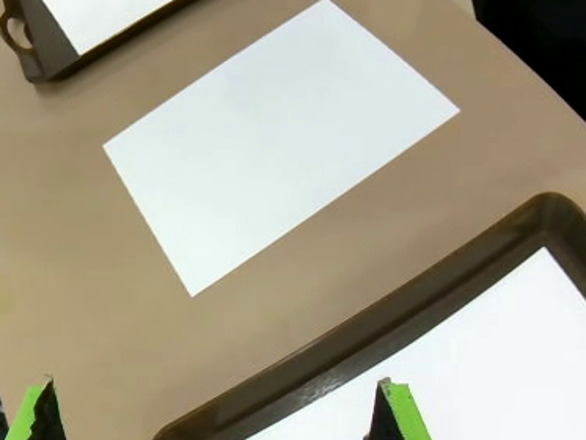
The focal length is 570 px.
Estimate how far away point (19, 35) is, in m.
0.728
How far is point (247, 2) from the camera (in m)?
0.621
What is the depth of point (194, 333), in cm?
46.7
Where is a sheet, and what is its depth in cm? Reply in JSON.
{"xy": [303, 113], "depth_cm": 53.0}
